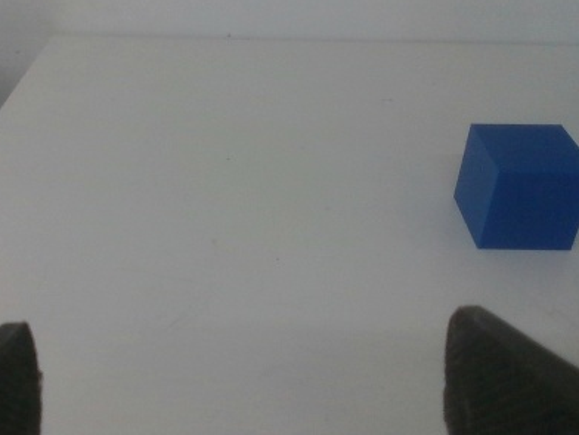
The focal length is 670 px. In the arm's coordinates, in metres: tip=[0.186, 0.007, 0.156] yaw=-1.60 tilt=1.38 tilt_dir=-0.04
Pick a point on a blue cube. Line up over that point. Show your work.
Blue cube: at (523, 185)
Where the gripper would land: below the image
Offset right in the image: about 0.146 m
Offset up in the image: about 0.197 m
Image right, in the arm's axes = (cos(yaw), sin(yaw)) = (cos(-1.60), sin(-1.60)) = (-0.029, -1.000)
Image up, in the arm's axes = (-sin(yaw), cos(yaw)) = (1.000, -0.029)
Move = offset right * image right + offset up * image up = 0.146 * (-0.029, -1.000) + 0.197 * (1.000, -0.029) = (0.193, -0.152) m
Target = tip + move = (0.186, 0.007) + (0.193, -0.152) = (0.379, -0.145) m
Distance to move = sqrt(0.193^2 + (-0.152)^2) = 0.246 m
Already lined up (within 0.02 m)? 0.246 >= 0.02, so no
